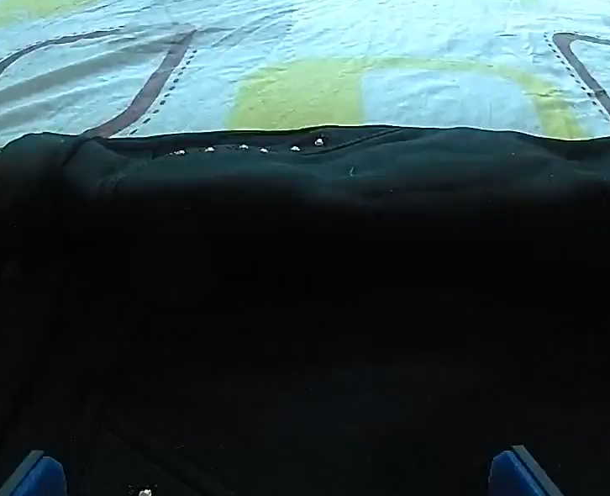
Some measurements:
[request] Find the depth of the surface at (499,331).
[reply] approximately 20.1 cm
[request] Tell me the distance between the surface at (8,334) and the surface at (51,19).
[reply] approximately 47.7 cm
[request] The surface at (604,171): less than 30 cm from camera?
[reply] yes
